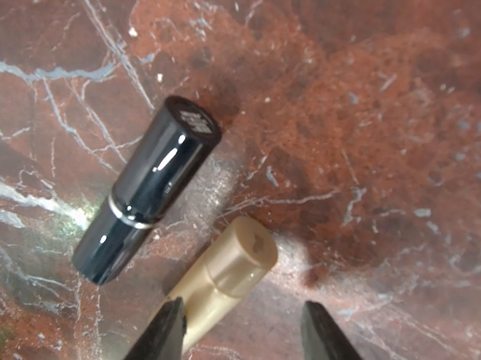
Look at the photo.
- To shift the view from the gold lipstick at (231,270) toward the glossy black lipstick at (147,191), should the camera pan right or left?
- Left
- If the image is revealed gradually from the bottom up, which of the glossy black lipstick at (147,191) or the gold lipstick at (231,270) appears first?
- The gold lipstick
- Someone behind the camera has a finger on the glossy black lipstick at (147,191). Should I tell them to slide it right or left to reach the gold lipstick at (231,270)?
- Right
